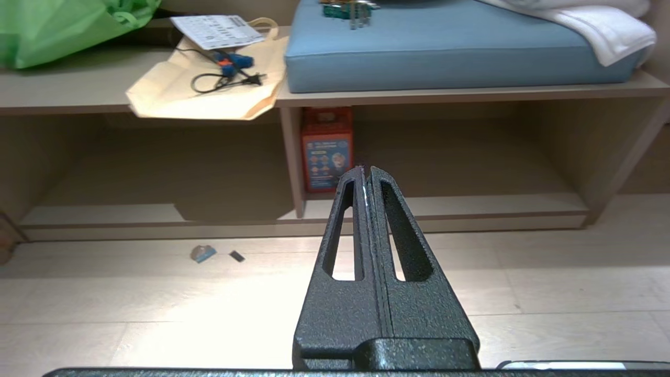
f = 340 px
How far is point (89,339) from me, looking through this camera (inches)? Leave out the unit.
29.6
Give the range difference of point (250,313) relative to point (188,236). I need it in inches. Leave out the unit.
-6.1
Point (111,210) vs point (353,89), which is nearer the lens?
point (353,89)
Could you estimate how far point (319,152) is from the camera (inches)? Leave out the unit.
35.5
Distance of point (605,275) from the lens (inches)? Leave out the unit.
33.4
